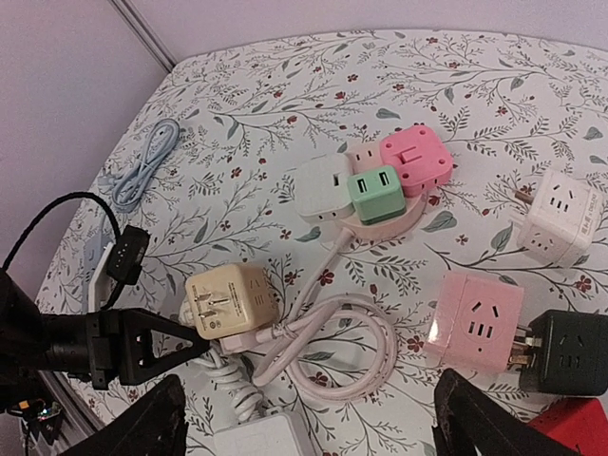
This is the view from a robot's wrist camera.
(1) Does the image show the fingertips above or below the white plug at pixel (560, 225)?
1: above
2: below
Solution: 2: below
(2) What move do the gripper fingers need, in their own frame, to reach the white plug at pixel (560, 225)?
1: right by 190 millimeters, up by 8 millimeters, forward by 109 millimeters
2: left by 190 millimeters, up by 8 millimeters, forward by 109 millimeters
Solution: 1: right by 190 millimeters, up by 8 millimeters, forward by 109 millimeters
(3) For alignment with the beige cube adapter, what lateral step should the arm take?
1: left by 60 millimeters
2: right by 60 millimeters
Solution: 1: left by 60 millimeters
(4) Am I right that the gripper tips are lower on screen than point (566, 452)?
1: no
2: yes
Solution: 1: no
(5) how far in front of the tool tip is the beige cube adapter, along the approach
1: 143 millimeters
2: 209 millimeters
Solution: 1: 143 millimeters
